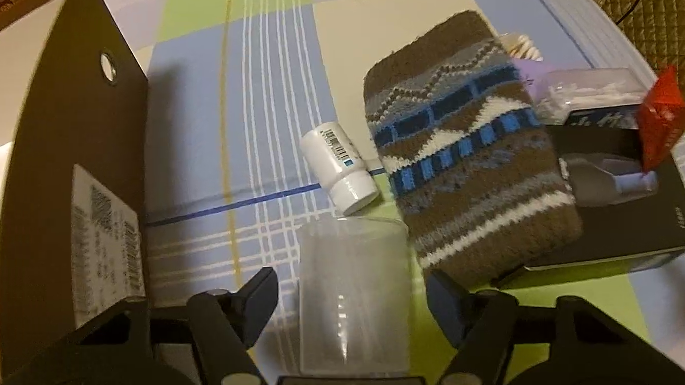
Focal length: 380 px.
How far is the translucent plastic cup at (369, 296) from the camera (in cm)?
19.9
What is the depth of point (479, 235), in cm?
15.6
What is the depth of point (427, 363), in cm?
17.1
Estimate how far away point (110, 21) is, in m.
0.19
